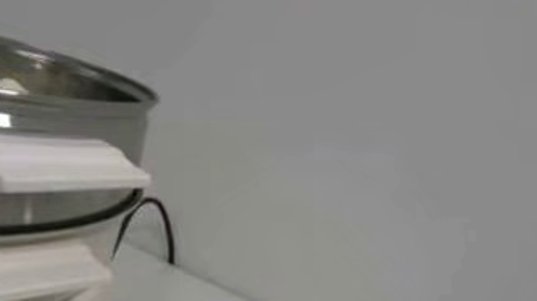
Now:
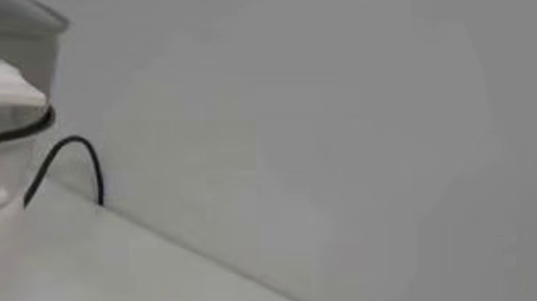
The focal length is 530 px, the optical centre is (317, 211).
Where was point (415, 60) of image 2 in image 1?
[492, 109]
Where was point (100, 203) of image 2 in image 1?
[171, 262]
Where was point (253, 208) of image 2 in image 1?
[327, 263]
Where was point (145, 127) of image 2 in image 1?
[215, 185]
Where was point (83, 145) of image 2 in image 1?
[154, 206]
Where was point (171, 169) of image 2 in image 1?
[242, 226]
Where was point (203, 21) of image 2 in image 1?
[272, 80]
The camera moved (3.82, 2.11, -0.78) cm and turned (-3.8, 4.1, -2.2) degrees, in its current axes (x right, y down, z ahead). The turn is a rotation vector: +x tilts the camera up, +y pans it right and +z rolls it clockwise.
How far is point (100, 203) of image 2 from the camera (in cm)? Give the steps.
Match in image 1: (171, 262)
Lens distortion: small
Corrected for the turn = (171, 262) rotated by (3.8, -4.1, 2.2) degrees = (129, 221)
Disparity in x = 129 − 100 = 29 px
Pixels from centre = 129 − 317 = -188 px
Depth = (focal length × move right − pixels from centre × move ahead) / disparity = (530 × 3.82 − (-188) × (-0.78)) / 29 = (2024.6 − 146.64) / 29 = 1877.96 / 29 = 64.8 cm
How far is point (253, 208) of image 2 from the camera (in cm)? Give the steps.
Match in image 1: (327, 263)
Lens distortion: small
Corrected for the turn = (327, 263) rotated by (3.8, -4.1, 2.2) degrees = (288, 227)
Disparity in x = 288 − 253 = 35 px
Pixels from centre = 288 − 317 = -29 px
Depth = (focal length × move right − pixels from centre × move ahead) / disparity = (530 × 3.82 − (-29) × (-0.78)) / 35 = (2024.6 − 22.62) / 35 = 2001.98 / 35 = 57.2 cm
